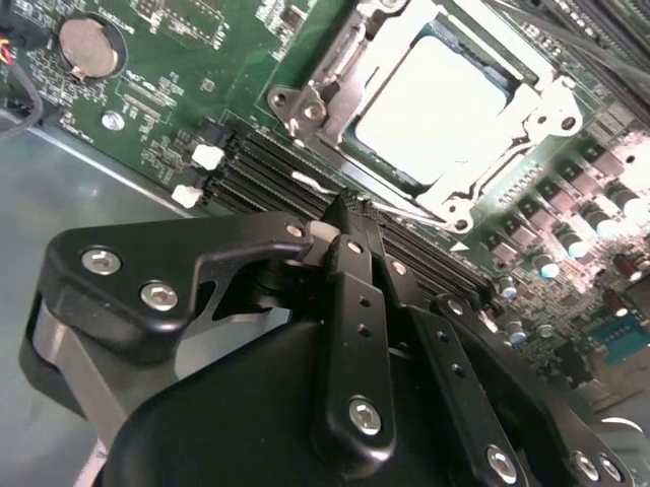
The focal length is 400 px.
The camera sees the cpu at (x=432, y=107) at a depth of 14 centimeters.
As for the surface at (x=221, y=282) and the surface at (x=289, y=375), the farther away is the surface at (x=221, y=282).
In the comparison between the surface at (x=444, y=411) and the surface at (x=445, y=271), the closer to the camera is the surface at (x=444, y=411).
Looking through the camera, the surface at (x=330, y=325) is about 8 centimeters away.
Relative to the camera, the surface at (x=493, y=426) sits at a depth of 7 centimeters.
